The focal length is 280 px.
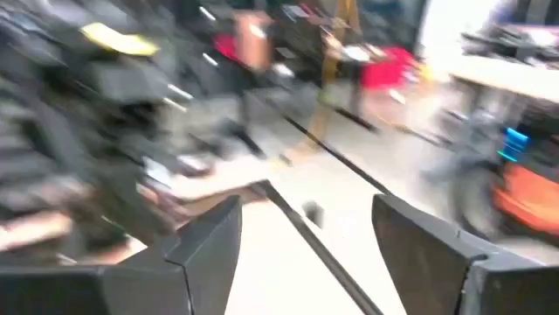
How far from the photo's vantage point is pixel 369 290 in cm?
48.2

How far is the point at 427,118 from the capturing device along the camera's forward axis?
345.3 cm

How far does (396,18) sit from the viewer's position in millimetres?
4158

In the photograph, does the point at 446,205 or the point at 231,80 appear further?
the point at 231,80

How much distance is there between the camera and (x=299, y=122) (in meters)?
3.247

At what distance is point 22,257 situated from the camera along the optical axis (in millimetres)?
501

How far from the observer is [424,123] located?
3.315m

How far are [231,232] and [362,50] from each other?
118.89 inches

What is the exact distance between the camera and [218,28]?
316.7 cm

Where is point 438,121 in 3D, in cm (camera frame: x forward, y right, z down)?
(337.9, 184.1, -43.0)

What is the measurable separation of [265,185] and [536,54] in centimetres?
252.5

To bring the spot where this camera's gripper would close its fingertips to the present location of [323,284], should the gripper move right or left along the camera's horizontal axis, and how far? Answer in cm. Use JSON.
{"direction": "right", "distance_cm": 5.8}

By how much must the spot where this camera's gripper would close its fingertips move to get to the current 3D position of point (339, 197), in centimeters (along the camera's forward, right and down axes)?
(198.6, 38.8, 27.8)

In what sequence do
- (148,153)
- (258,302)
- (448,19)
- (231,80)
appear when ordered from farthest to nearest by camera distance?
(448,19)
(231,80)
(258,302)
(148,153)

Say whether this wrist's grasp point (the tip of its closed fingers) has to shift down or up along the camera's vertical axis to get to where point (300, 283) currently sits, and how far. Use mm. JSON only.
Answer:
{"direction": "down", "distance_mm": 206}

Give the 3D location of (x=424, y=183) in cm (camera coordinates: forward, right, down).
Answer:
(227.4, 111.8, 21.1)

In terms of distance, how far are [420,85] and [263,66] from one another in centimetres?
333.2

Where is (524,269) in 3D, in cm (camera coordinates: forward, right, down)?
(4.7, 4.0, 1.9)

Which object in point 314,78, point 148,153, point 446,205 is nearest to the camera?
point 148,153

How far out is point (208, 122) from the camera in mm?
3129

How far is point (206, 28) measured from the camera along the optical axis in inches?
123.95

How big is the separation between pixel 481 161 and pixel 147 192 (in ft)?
8.118

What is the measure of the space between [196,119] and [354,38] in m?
1.885

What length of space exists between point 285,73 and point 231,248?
2.300m

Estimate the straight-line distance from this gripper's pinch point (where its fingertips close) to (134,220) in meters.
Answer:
0.179

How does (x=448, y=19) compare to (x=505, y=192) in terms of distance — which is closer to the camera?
(x=505, y=192)
